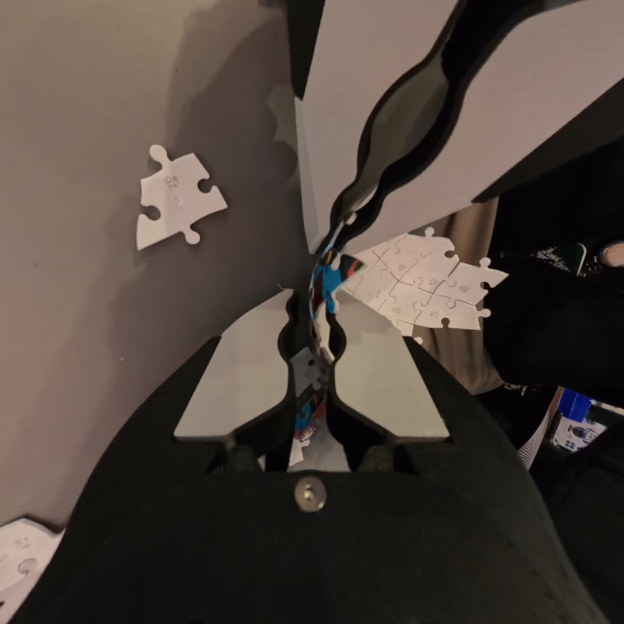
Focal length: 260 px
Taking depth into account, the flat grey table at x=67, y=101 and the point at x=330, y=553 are 14.0 centimetres apart.
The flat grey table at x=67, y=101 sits 8.4 centimetres from the camera.
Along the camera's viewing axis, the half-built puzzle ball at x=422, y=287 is 17.2 centimetres out.
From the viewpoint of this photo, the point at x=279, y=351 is 8.7 centimetres away.
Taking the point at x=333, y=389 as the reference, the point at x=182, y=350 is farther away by 5.2 centimetres.
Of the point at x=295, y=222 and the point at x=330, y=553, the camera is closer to the point at x=330, y=553.
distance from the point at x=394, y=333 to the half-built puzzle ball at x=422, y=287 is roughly 9.1 centimetres
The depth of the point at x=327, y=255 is 11.2 centimetres.
